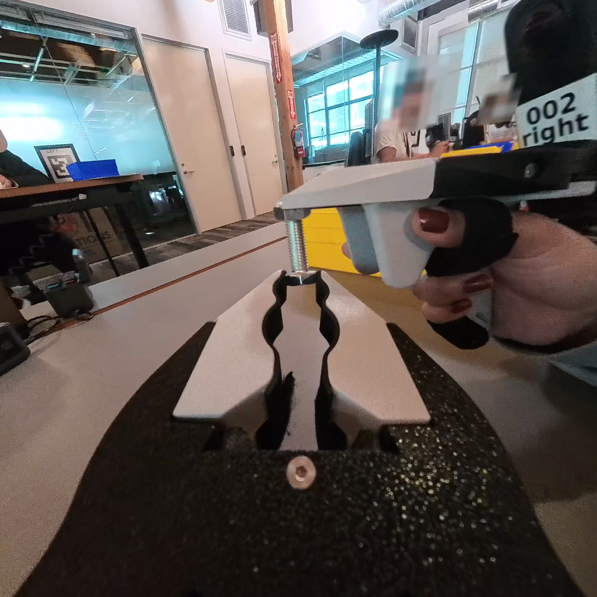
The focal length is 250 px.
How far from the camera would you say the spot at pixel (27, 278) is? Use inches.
Close to 71.6 in.
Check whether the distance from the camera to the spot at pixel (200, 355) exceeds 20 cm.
Nope
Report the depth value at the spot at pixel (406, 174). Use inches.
Maybe 4.0 in.
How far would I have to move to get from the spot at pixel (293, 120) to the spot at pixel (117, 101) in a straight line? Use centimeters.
It's about 214.0 cm.
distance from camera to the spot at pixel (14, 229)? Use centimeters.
About 116.9 cm from the camera.
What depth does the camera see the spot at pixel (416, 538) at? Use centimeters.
I'd say 4.2 cm.
